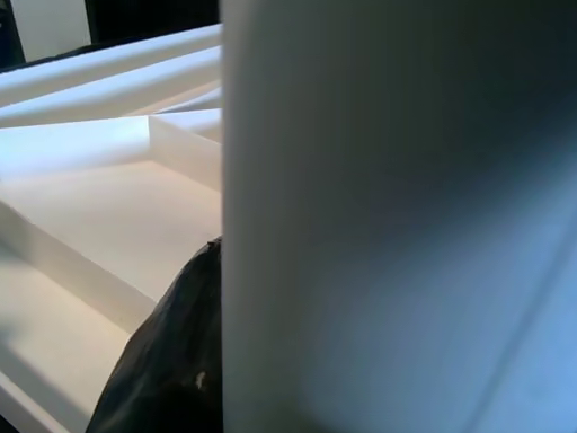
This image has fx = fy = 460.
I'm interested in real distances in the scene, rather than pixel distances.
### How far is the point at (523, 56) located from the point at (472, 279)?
2.5 centimetres

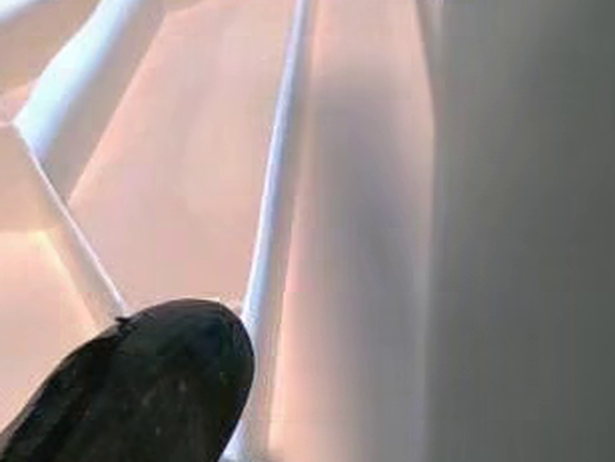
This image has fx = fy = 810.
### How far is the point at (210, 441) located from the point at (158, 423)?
1.2 centimetres

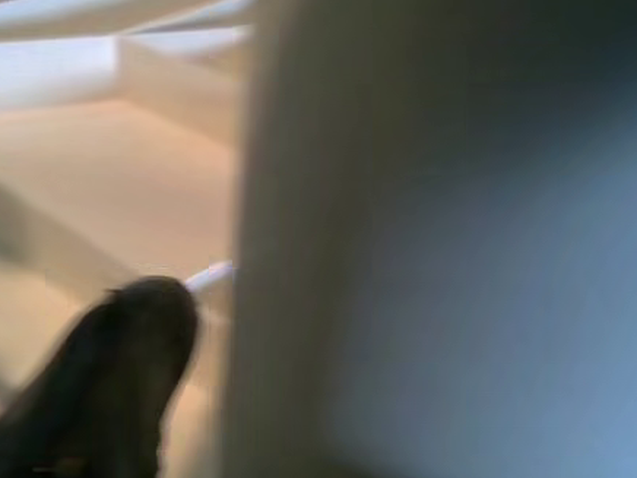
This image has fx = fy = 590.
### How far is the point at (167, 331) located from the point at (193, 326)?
0.9 centimetres

